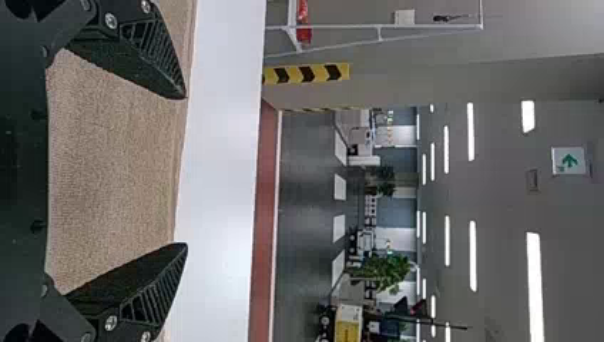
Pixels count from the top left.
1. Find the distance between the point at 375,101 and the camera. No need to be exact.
105 inches
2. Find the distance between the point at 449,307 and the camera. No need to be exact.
308 inches
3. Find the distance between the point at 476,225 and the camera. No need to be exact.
224 inches
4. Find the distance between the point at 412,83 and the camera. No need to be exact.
89 inches
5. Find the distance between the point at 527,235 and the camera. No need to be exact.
140 inches
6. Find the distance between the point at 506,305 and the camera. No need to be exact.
167 inches
